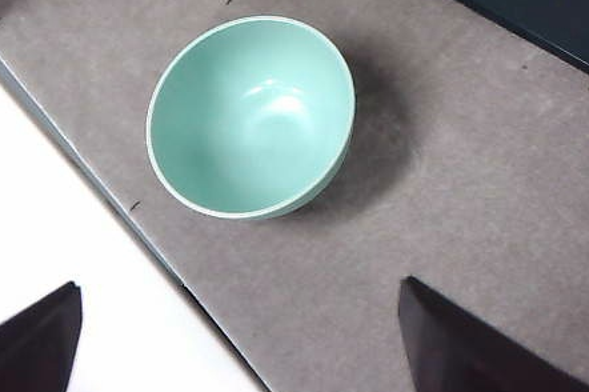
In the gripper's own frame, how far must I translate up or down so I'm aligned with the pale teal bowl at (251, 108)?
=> Down by 0.039 metres.
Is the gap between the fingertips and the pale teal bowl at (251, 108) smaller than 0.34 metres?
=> Yes.
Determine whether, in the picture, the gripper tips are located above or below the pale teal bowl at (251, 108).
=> Below.
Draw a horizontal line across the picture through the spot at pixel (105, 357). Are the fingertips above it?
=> Yes.
